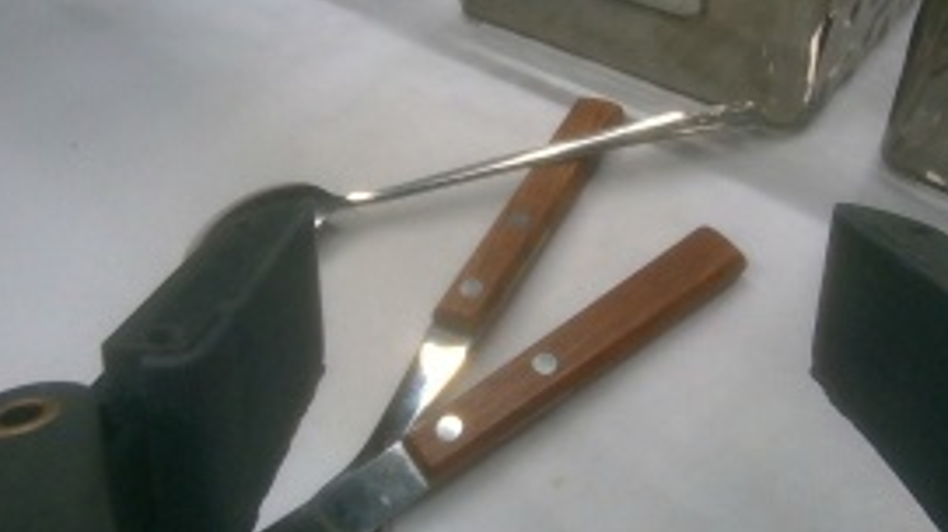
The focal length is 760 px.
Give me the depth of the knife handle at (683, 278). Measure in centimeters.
Approximately 19.4 centimeters.

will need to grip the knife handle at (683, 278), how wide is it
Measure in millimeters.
Probably around 14 millimeters.

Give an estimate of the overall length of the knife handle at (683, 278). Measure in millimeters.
I'd guess 96 millimeters.

